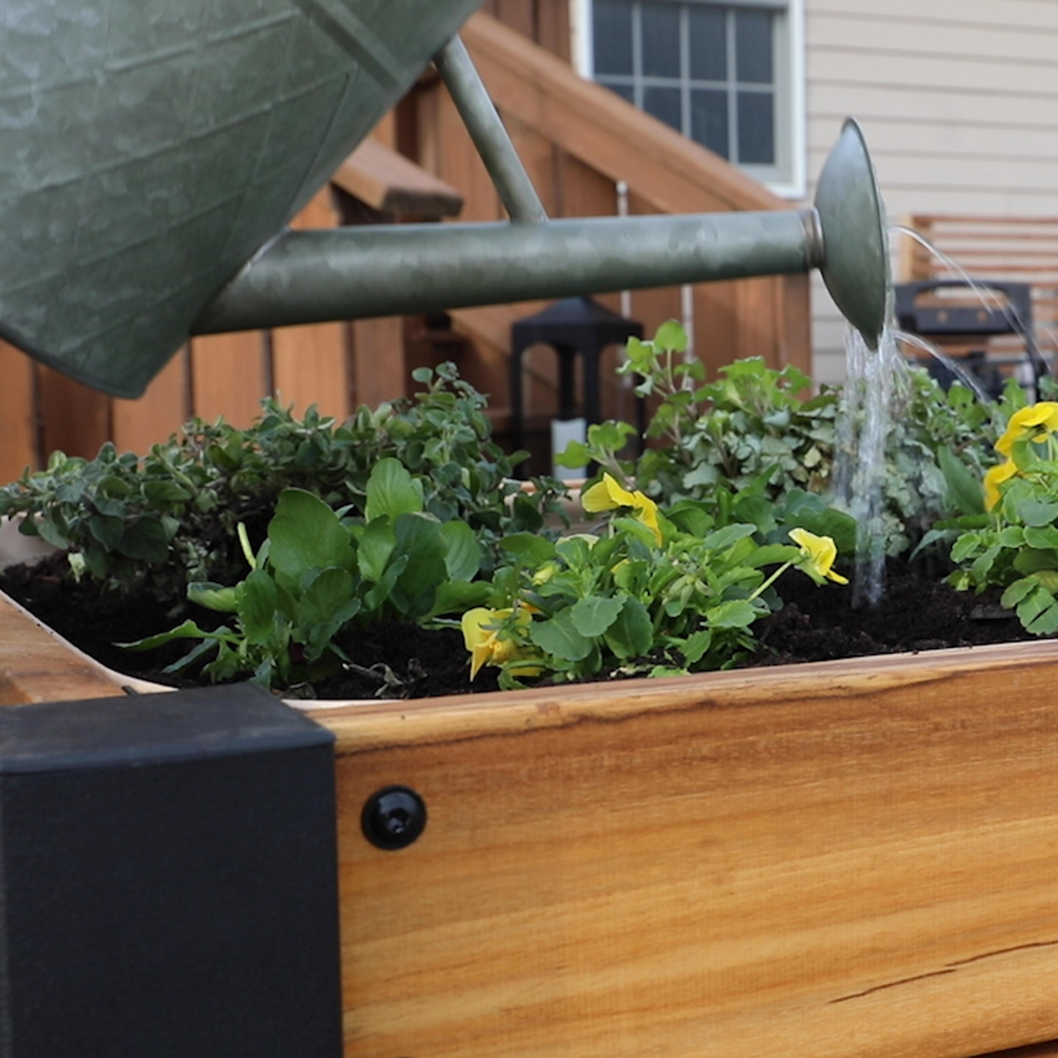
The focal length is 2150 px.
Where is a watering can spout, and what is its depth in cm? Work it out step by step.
Position in the image: (568, 259)
Opposite edges: (198, 318), (880, 233)
Size in pixels = sqrt((880 - 198)**2 + (318 - 233)**2) = 687 px
Actual size ~ 31.4 cm
Distance from the camera = focal length * actual size / size in pixels = 2150 * 31.4 / 687 = 98.3 cm
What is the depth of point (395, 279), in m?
0.973
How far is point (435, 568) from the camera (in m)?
1.004
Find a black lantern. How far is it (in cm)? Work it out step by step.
Position in the image: (569, 344)
Opposite edges: (519, 447), (599, 304)
Size in pixels = sqrt((599 - 519)**2 + (447 - 304)**2) = 164 px
Actual size ~ 21.4 cm
Distance from the camera = focal length * actual size / size in pixels = 2150 * 21.4 / 164 = 280.5 cm
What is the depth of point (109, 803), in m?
0.751
